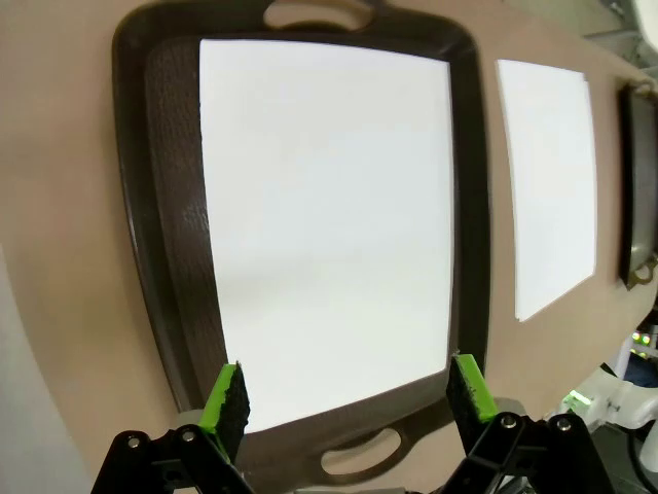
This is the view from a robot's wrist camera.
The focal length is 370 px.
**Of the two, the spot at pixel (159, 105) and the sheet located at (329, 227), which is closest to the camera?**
Going with the spot at pixel (159, 105).

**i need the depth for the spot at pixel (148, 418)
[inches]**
It's roughly 9.7in from the lens.

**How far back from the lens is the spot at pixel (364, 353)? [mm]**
The depth is 318mm.

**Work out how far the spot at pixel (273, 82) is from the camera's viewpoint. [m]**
Estimated at 0.236m.

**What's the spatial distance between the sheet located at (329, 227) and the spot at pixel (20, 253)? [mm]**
Approximately 228mm.

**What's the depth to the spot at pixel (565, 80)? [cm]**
About 38.8cm from the camera.

